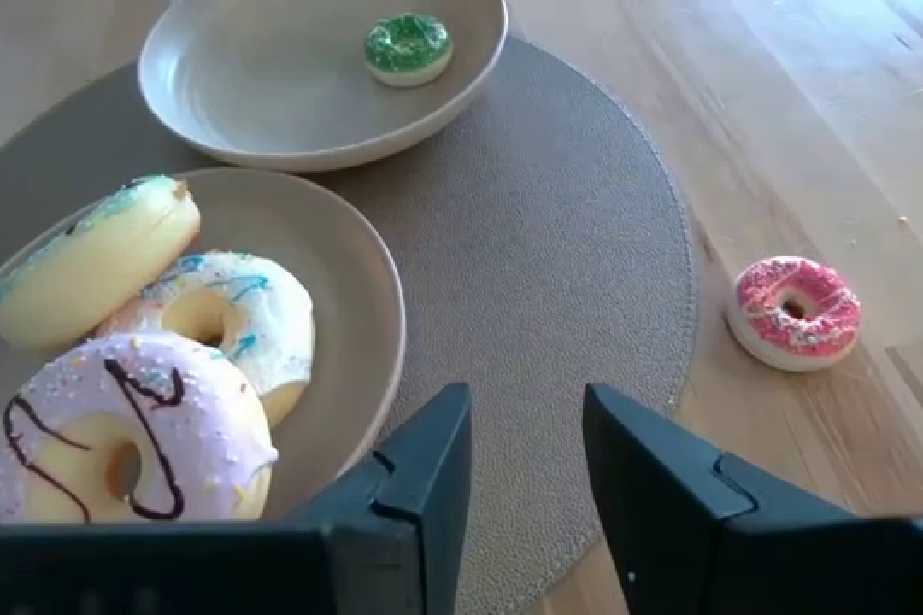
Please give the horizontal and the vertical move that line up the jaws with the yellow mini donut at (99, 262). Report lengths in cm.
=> 14 to the left / 1 up
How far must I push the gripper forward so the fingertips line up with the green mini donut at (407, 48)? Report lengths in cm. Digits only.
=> 23
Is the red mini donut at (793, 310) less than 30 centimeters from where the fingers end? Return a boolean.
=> true
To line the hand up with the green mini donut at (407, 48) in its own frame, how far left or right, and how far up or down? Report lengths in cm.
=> 5 to the left / 8 up
